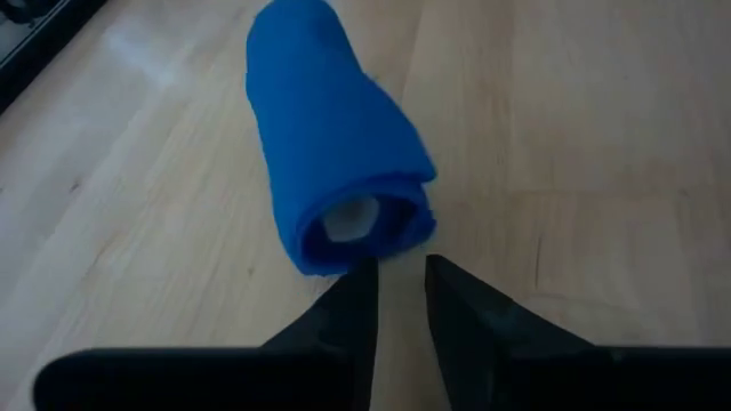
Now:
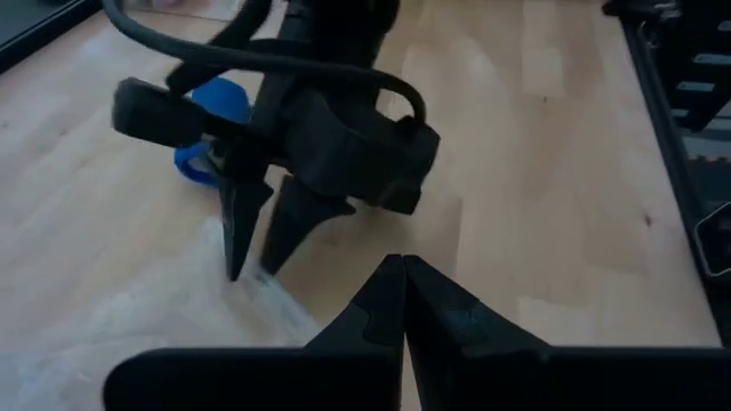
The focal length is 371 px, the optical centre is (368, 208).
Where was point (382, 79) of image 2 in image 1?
moved
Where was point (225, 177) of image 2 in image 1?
moved
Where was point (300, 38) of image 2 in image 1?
moved
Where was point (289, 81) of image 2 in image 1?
out of view
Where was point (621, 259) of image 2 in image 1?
out of view
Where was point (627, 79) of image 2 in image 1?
out of view
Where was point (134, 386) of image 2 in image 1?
on the gripper
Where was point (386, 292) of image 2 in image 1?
on the gripper
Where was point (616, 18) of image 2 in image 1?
out of view
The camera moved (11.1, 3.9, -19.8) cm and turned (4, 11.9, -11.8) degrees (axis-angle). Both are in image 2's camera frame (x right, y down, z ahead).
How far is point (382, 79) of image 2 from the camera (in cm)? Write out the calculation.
Match in image 1: it moved, so can't triangulate
Depth ≈ 20.6 cm
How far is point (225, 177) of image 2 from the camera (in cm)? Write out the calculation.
Match in image 1: it moved, so can't triangulate
Depth ≈ 21.1 cm
